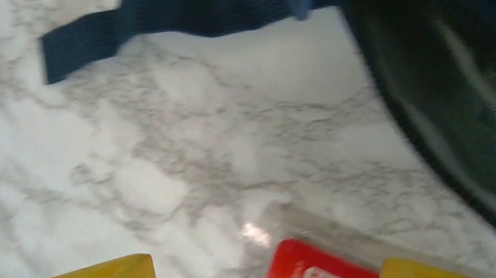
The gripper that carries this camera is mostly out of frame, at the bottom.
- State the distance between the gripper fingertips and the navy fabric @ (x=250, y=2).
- I'd put it at 9.9 cm.
